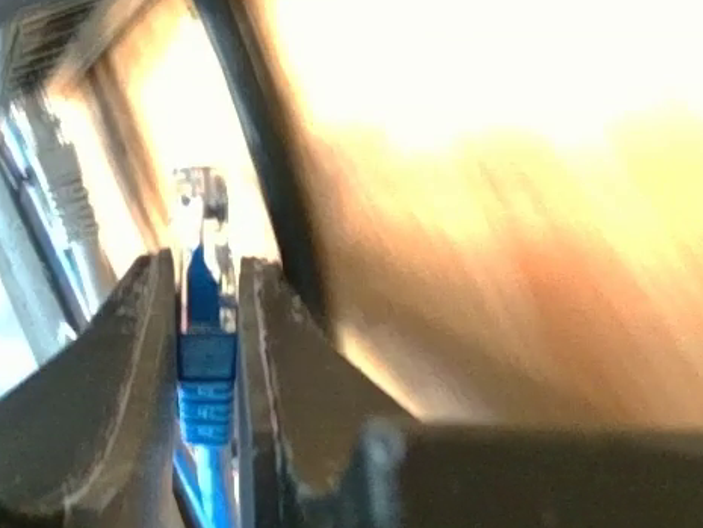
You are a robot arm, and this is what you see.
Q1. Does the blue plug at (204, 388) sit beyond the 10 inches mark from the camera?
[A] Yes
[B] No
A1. B

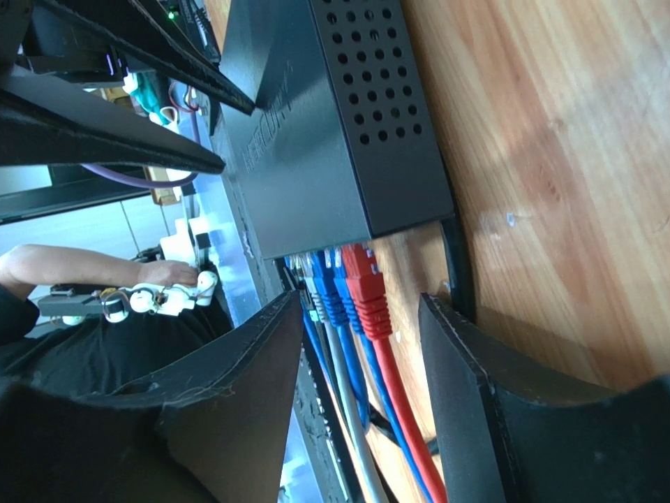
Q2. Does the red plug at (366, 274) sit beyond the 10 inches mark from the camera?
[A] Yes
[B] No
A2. B

